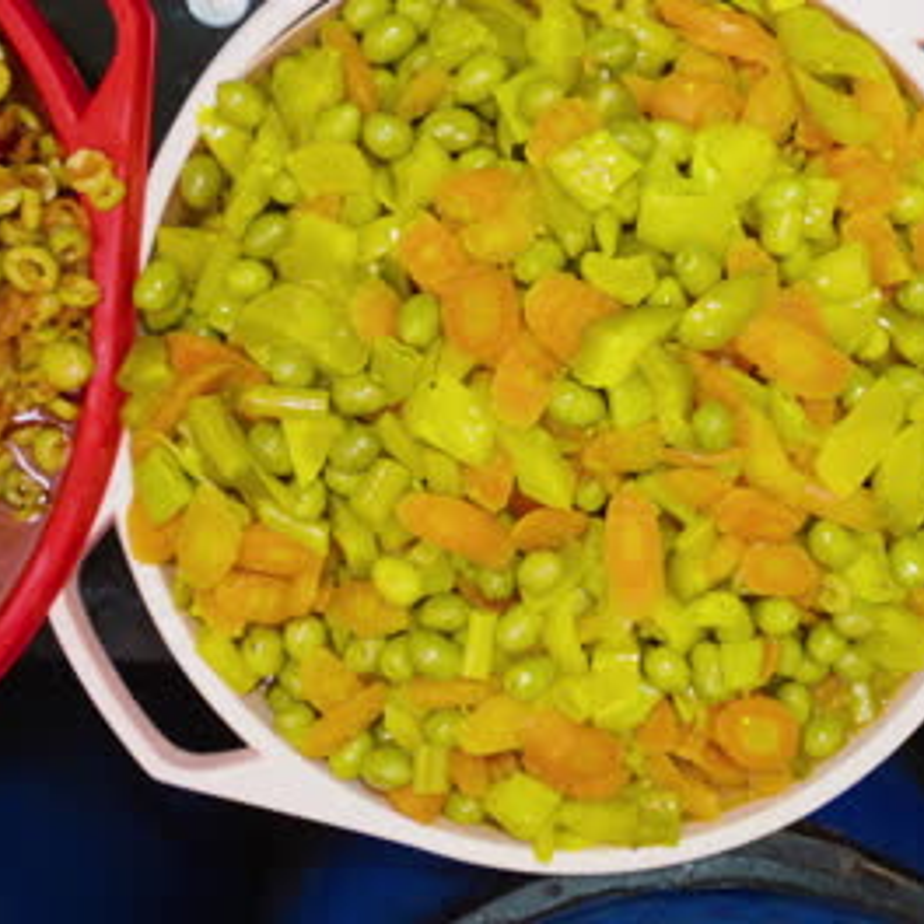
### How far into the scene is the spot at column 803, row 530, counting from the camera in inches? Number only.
35.8

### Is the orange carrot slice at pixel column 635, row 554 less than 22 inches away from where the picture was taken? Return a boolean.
False

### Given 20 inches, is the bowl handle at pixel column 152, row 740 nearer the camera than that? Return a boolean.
False

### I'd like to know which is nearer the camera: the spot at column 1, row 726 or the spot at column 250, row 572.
spot at column 250, row 572

